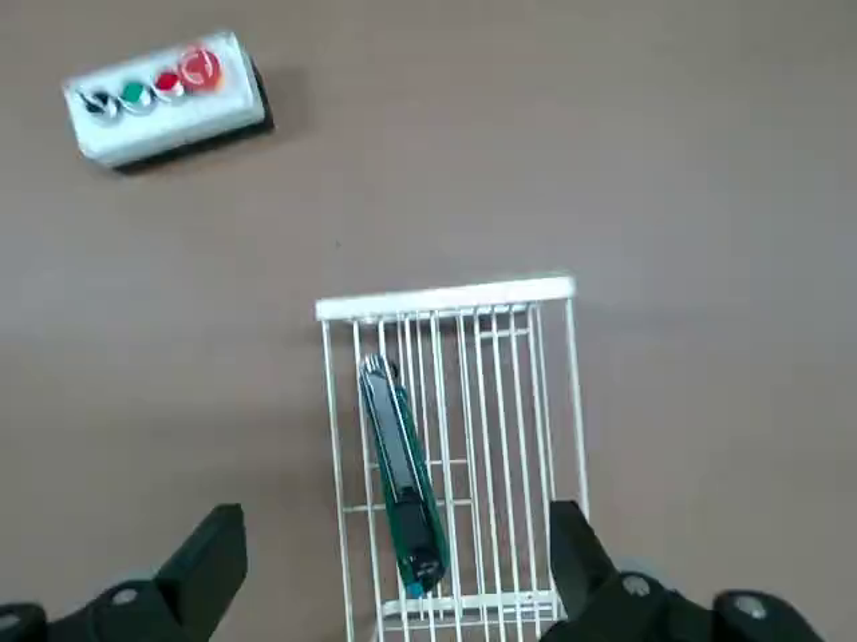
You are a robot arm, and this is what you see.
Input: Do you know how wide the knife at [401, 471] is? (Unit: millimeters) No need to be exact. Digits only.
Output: 39
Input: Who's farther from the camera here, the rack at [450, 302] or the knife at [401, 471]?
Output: knife
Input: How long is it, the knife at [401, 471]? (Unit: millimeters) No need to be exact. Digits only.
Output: 204
